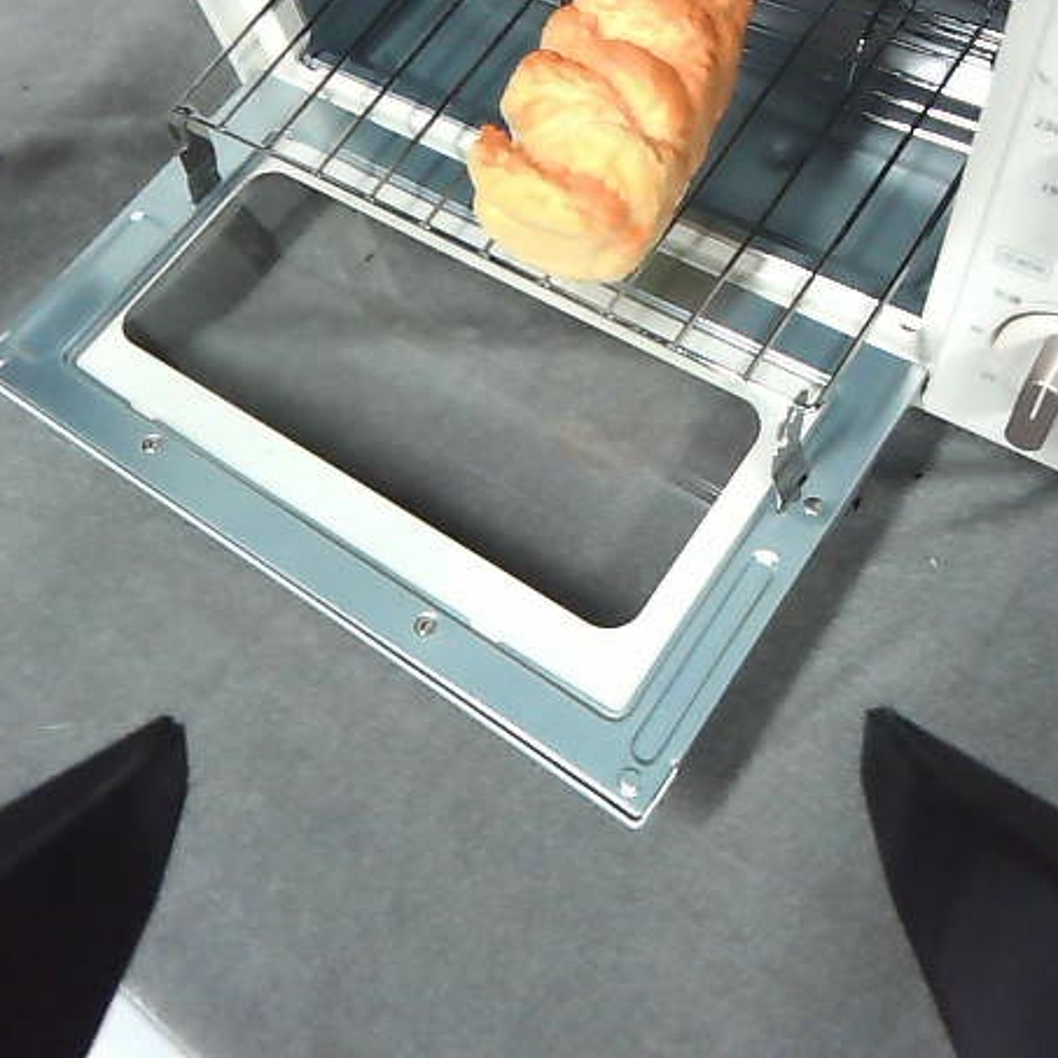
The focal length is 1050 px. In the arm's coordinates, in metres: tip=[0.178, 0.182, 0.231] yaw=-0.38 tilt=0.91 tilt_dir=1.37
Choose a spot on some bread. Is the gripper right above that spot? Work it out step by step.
Bread: pixel (610, 101)
Spot straight below the gripper: (683, 953)
Error right in the image ≈ 0.005 m (measured parallel to the ground, though from here the point appears left of the landing spot)
Error up in the image ≈ 0.199 m
Image right, in the arm's axes = (cos(yaw), sin(yaw)) = (cos(-0.38), sin(-0.38)) = (0.929, -0.371)
Image up, in the arm's axes = (-sin(yaw), cos(yaw)) = (0.371, 0.929)
Move = error right × image right + error up × image up = 0.005 × (0.929, -0.371) + 0.199 × (0.371, 0.929) = (0.078, 0.183) m
New position = tip + move = (0.178, 0.182) + (0.078, 0.183) = (0.256, 0.365) m
Length of the move = √(0.078² + 0.183²) = 0.199 m
Lined up (within 0.02 m)? 0.199 ≥ 0.02, so no
